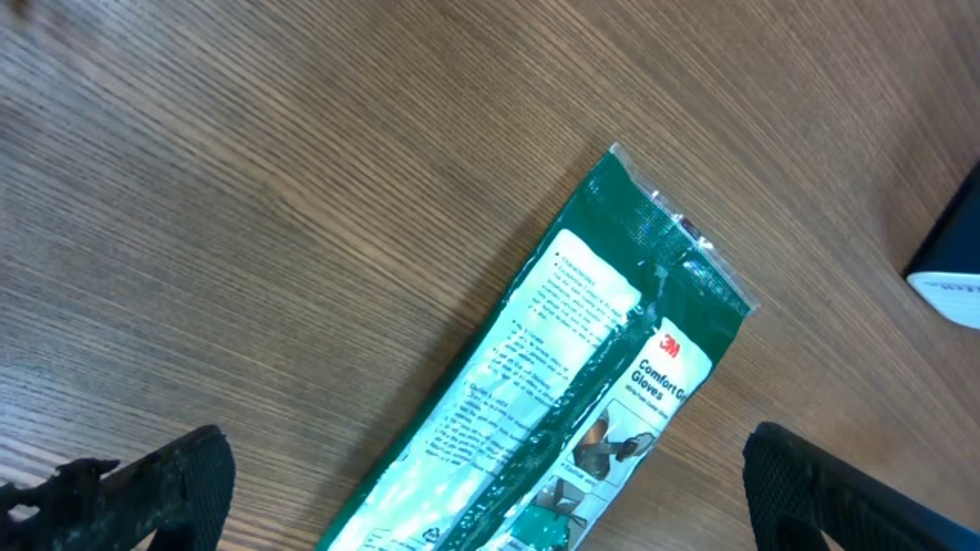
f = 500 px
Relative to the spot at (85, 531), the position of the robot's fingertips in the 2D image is higher.
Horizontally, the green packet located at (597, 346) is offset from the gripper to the right.
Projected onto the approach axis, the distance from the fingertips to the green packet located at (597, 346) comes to 12.5 cm.
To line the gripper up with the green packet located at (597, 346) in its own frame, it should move 5.1 cm to the right and 6.0 cm down.
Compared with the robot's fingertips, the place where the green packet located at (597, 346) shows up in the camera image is higher.
